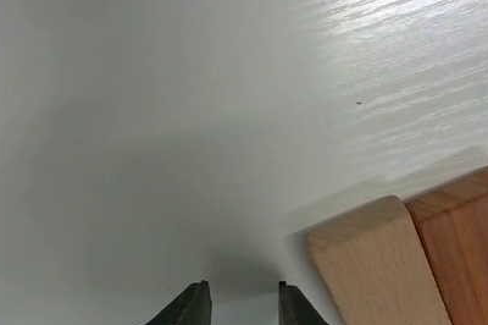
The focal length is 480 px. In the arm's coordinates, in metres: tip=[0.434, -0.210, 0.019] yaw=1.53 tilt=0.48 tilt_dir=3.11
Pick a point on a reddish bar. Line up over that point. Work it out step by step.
Reddish bar: at (483, 263)
Going straight down, the gripper lands at: (242, 282)
Gap right in the picture ≈ 0.069 m
Gap up in the picture ≈ 0.014 m
Picture right, in the arm's axes = (cos(yaw), sin(yaw)) = (cos(1.53), sin(1.53)) = (0.041, 0.999)
Picture up, in the arm's axes = (-sin(yaw), cos(yaw)) = (-0.999, 0.041)
Move = gap right · picture right + gap up · picture up = 0.069 · (0.041, 0.999) + 0.014 · (-0.999, 0.041) = (-0.011, 0.070) m
Target = tip + move = (0.434, -0.210) + (-0.011, 0.070) = (0.423, -0.140) m
Distance to move = √((-0.011)² + 0.070²) = 0.071 m
Lined up to begin with (within 0.02 m)? 0.071 ≥ 0.02, so no
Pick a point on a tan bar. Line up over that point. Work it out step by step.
Tan bar: at (380, 288)
Going straight down, the gripper lands at: (242, 282)
Gap right in the picture ≈ 0.041 m
Gap up in the picture ≈ 0.006 m
Picture right, in the arm's axes = (cos(yaw), sin(yaw)) = (cos(1.53), sin(1.53)) = (0.041, 0.999)
Picture up, in the arm's axes = (-sin(yaw), cos(yaw)) = (-0.999, 0.041)
Move = gap right · picture right + gap up · picture up = 0.041 · (0.041, 0.999) + 0.006 · (-0.999, 0.041) = (-0.004, 0.041) m
Target = tip + move = (0.434, -0.210) + (-0.004, 0.041) = (0.430, -0.169) m
Distance to move = √((-0.004)² + 0.041²) = 0.041 m
Lined up to begin with (within 0.02 m)? 0.041 ≥ 0.02, so no
